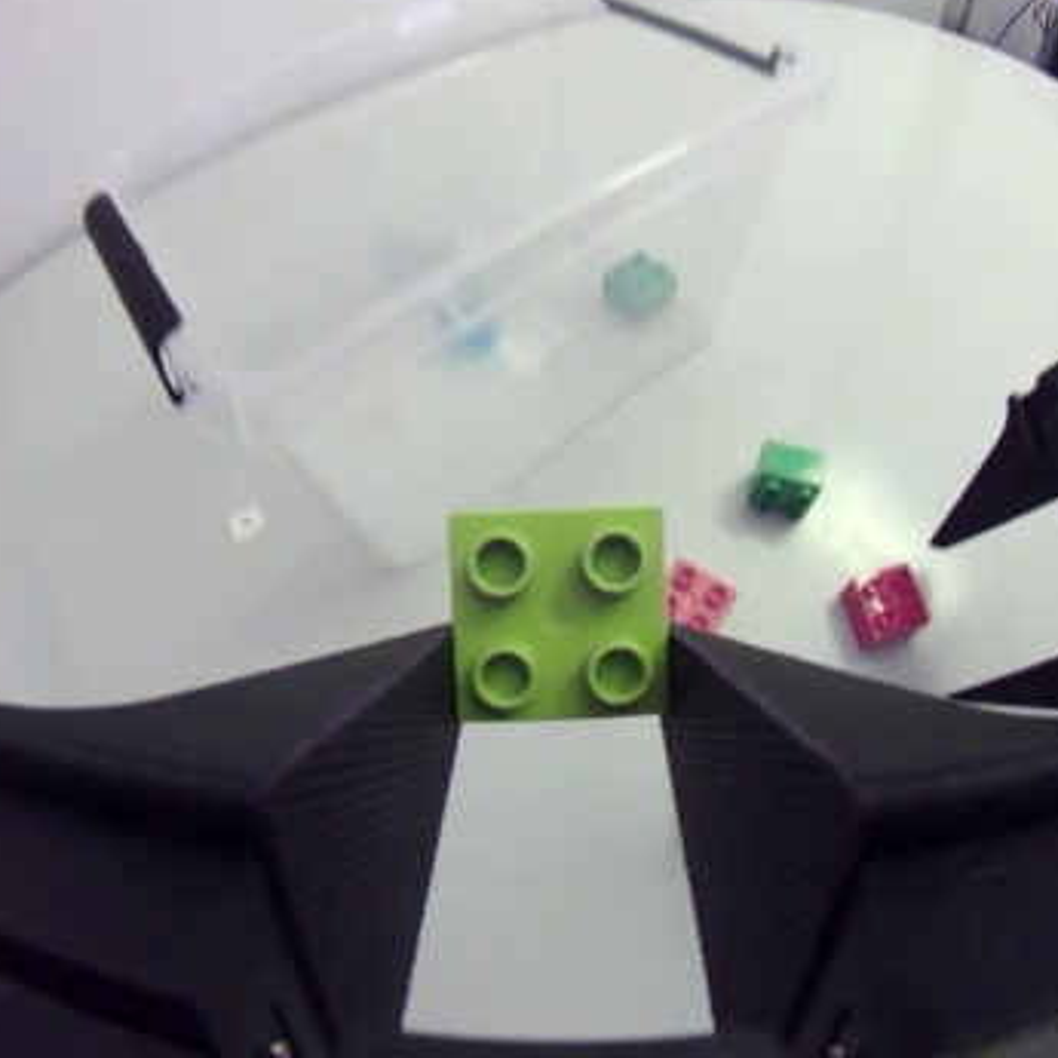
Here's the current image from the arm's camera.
What does the lime brick measure across? Tell me briefly. The lime brick: about 1.3 inches.
